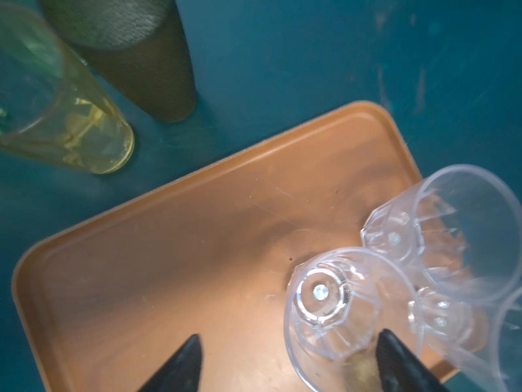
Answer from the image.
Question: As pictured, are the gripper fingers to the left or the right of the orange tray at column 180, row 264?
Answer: right

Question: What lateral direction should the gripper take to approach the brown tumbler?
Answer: left

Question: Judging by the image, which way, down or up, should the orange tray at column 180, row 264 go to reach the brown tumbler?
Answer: up

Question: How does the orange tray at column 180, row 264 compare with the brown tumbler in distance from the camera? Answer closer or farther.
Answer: farther

